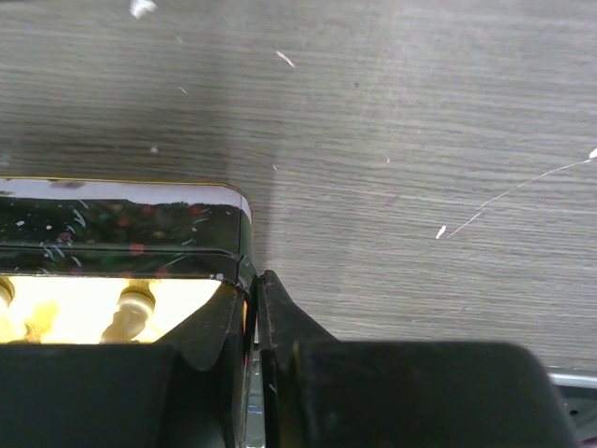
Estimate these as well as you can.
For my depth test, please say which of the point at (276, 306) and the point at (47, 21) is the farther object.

The point at (47, 21)

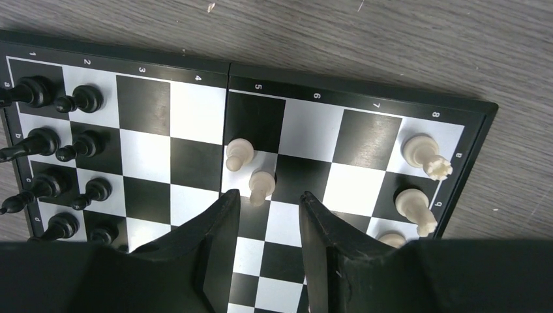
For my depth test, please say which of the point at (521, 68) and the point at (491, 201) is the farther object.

The point at (491, 201)

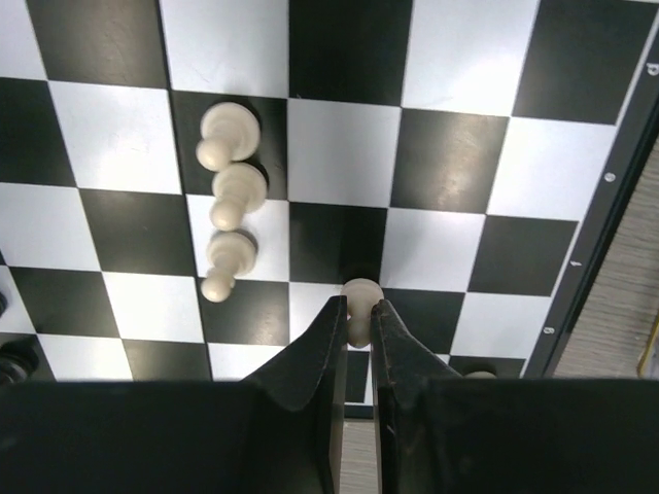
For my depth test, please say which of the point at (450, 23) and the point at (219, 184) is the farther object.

The point at (219, 184)

